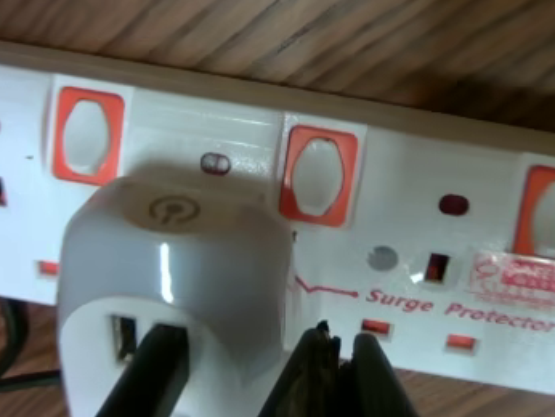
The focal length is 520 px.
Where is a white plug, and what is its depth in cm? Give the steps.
Pixel: (174, 251)
Edges: (58, 311), (283, 327)
Span in pixels = √((283 − 58)² + (327 − 311)²) = 226 px
Physical span ≈ 4.3 cm
Depth = focal length × physical span / span in pixels = 520 × 4.3 / 226 = 9.9 cm
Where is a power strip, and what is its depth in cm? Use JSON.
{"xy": [526, 251], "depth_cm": 11.9}
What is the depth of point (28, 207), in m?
0.126
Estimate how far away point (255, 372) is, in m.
0.104
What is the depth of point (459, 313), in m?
0.128
